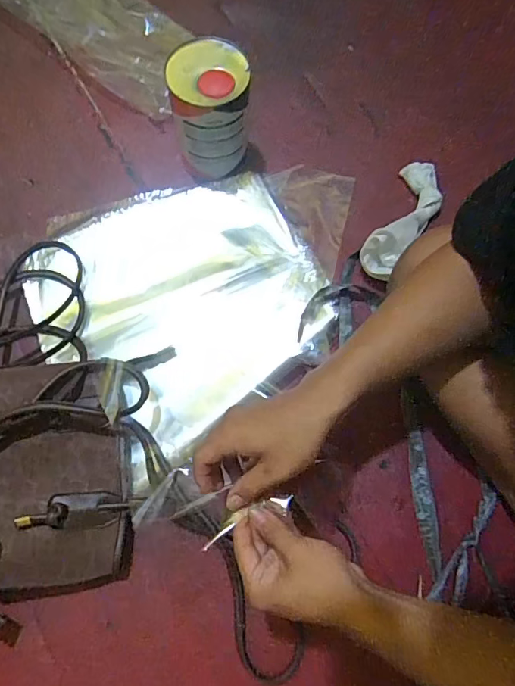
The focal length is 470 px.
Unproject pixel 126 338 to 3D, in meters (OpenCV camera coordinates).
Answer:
(-0.171, -0.006, 0.615)

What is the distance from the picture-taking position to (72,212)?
2.187ft

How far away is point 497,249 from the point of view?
0.421 metres

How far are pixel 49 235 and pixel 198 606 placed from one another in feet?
1.651

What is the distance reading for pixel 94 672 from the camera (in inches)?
20.12

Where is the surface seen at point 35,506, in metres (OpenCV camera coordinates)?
(-0.231, 0.171, 0.493)

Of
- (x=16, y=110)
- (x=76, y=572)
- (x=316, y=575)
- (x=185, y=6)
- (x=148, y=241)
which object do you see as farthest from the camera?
(x=185, y=6)

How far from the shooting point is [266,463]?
1.294 feet

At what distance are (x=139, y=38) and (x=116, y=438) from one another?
64.0 centimetres

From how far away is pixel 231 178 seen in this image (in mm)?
657

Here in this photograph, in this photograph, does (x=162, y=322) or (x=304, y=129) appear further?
(x=304, y=129)

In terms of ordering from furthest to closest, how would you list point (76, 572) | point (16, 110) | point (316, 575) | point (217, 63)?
1. point (16, 110)
2. point (217, 63)
3. point (76, 572)
4. point (316, 575)

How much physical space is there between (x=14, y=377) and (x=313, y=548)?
1.205 feet

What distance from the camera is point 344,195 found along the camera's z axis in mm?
675

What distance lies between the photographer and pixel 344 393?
1.326 ft

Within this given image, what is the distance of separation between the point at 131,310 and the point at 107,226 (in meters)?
0.124

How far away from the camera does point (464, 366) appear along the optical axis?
491 mm

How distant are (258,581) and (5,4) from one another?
89.5 centimetres

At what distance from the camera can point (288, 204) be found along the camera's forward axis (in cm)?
66.4

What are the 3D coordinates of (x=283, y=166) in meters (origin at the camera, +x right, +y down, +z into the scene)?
(0.040, -0.268, 0.721)

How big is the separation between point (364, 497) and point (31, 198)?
23.83 inches

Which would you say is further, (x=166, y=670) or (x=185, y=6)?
(x=185, y=6)

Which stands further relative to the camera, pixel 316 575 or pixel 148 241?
pixel 148 241
